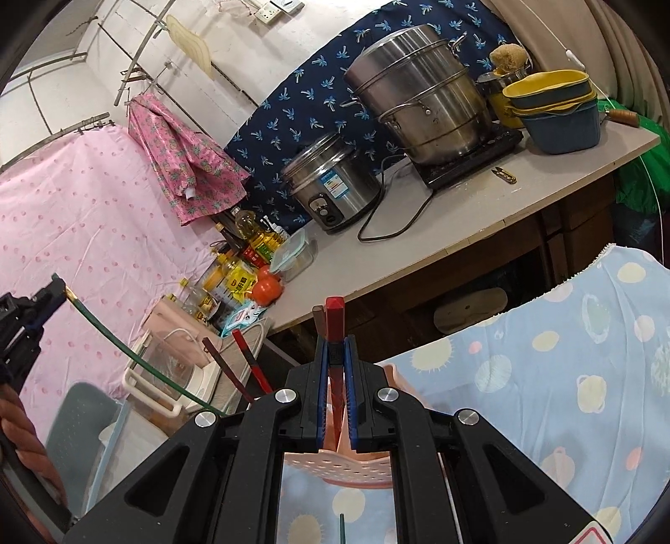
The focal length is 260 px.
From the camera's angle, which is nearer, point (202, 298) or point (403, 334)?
point (403, 334)

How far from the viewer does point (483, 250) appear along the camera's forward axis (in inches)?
19.96

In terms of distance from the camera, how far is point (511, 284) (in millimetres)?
783

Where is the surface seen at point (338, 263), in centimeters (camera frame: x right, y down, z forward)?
(0.4, -4.5, 64.7)

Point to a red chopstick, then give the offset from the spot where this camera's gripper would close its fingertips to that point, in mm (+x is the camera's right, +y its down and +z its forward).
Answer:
(335, 318), offset (-2, -21, -23)

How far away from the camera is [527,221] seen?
0.451 meters

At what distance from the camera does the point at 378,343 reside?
797mm

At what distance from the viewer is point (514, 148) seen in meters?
0.452

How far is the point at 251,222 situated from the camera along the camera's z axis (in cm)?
88.1

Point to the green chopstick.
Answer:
[126,347]

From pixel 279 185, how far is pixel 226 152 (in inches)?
11.08

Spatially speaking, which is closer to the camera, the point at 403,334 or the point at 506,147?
the point at 506,147

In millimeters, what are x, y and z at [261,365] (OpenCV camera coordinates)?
(-197, 220, 640)

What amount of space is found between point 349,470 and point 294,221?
1.110 meters

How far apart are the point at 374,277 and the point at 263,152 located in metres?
0.762

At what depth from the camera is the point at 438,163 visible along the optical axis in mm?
541

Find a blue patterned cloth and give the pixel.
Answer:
(565, 377)

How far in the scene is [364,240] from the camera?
620mm

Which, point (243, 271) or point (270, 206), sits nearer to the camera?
point (243, 271)

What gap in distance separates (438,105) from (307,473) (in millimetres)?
698
